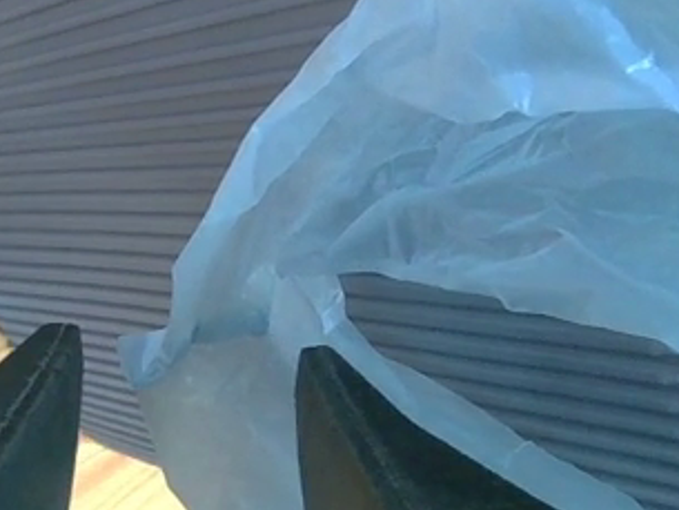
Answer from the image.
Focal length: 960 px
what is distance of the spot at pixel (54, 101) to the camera about 185 mm
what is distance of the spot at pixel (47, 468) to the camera about 116 mm
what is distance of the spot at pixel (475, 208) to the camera about 104 mm
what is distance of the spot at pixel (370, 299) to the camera about 131 mm
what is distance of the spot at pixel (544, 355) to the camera about 120 mm
